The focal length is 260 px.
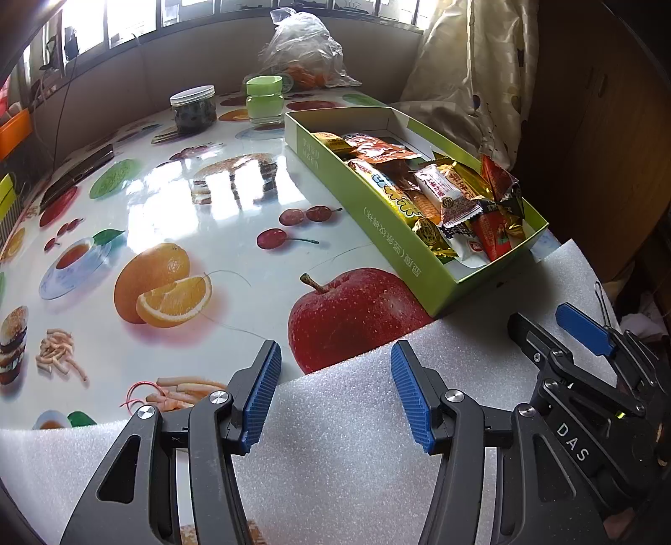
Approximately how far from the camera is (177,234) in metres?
0.168

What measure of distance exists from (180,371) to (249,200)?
14.0 centimetres

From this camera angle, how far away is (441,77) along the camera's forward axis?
0.529 meters

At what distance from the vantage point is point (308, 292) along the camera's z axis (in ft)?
0.490

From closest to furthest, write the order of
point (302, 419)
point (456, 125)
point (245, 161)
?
point (302, 419) < point (245, 161) < point (456, 125)

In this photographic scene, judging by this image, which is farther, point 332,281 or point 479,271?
point 332,281

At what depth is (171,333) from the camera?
0.125 metres

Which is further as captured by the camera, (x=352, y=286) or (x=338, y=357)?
(x=352, y=286)

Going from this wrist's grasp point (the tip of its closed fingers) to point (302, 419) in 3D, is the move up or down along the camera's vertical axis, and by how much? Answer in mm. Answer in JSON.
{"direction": "down", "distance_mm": 27}

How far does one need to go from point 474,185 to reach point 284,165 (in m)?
0.180

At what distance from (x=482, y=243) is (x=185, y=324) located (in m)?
0.211

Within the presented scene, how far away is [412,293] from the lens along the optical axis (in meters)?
0.154

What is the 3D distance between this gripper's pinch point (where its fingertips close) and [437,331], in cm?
5.9

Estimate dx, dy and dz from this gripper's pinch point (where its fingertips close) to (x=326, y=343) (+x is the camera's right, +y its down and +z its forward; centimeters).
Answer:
(-0.3, -0.2, 0.2)

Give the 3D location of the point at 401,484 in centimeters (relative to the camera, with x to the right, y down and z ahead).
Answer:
(3.1, 9.2, 8.7)

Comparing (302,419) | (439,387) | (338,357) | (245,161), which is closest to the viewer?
(439,387)

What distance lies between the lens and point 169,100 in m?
0.396

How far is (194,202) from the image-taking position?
19.1cm

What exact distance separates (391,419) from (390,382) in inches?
0.73

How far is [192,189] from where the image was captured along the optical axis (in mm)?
202

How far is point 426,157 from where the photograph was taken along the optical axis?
0.860 ft

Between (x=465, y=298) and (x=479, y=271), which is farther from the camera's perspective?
(x=465, y=298)

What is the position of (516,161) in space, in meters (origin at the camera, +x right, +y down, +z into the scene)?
(0.546, -0.361, 0.565)

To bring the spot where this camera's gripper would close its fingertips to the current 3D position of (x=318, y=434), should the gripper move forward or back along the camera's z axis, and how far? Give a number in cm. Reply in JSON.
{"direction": "back", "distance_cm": 3.1}

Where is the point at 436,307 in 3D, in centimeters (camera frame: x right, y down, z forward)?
(5.9, 1.5, 13.8)

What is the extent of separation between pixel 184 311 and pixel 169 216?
3.87 inches

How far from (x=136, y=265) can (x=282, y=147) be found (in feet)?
0.630
